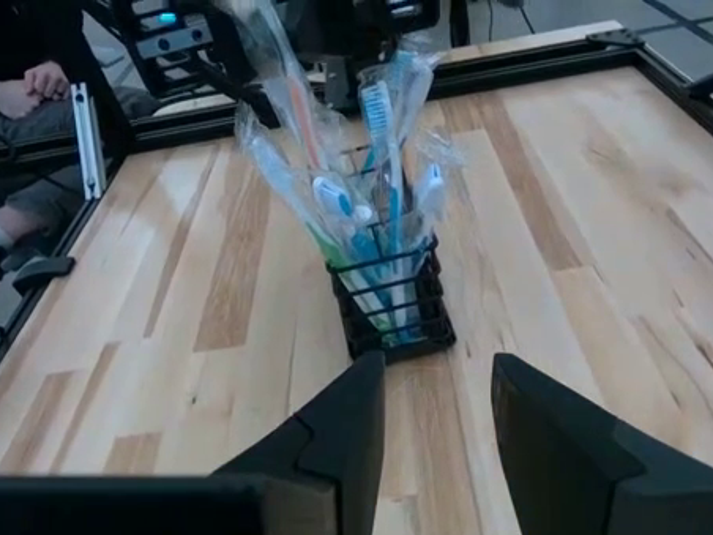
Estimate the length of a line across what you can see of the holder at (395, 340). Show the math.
True span: about 7.4 cm
Edge pixels: (343, 318), (442, 292)
Span in pixels = sqrt((442 - 343)^2 + (318 - 292)^2) = 102 px
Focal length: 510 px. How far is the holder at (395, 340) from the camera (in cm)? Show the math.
Distance from the camera = focal length * true span / span in pixels = 510 * 7.4 / 102 = 37.0 cm
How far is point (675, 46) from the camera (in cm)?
273.4
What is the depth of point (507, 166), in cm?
56.4
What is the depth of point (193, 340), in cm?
44.4
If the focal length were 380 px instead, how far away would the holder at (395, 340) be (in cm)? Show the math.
Distance from the camera = focal length * true span / span in pixels = 380 * 7.4 / 102 = 27.6 cm
